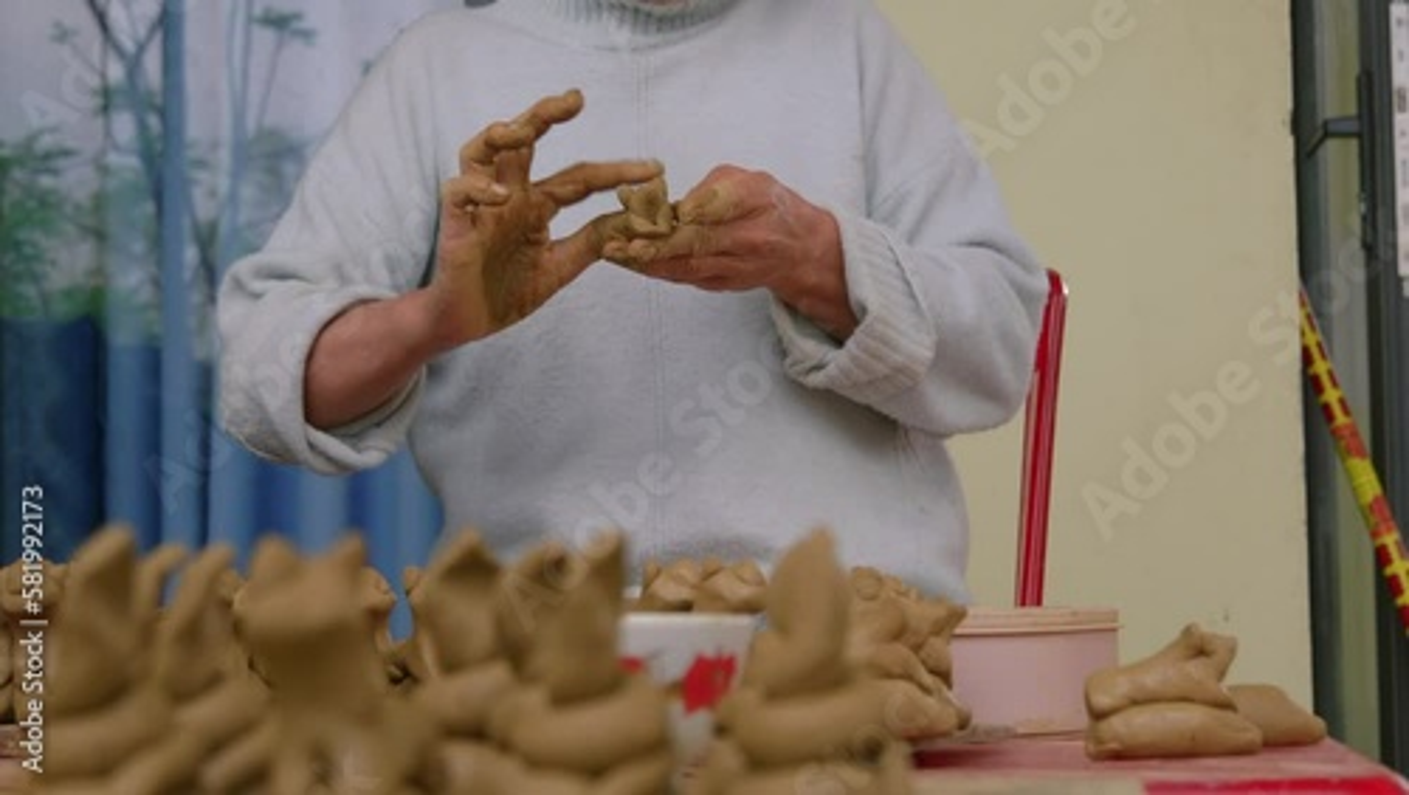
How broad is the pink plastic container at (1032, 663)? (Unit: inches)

3.9

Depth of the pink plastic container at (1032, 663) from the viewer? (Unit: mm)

1900

